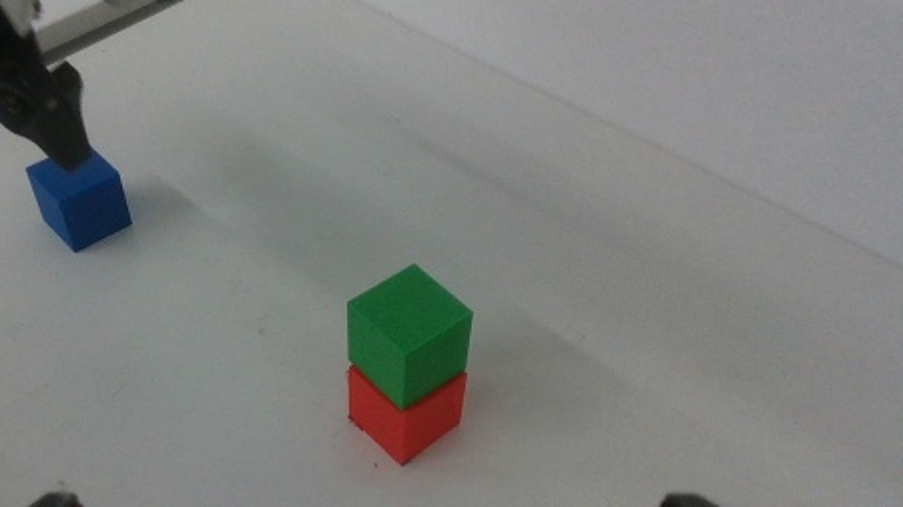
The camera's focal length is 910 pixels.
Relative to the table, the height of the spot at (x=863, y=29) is 16 centimetres.
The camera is 48 centimetres above the table.
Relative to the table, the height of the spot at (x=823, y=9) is 16 centimetres.
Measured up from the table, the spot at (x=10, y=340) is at 0 centimetres.
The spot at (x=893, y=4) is 18 centimetres above the table.
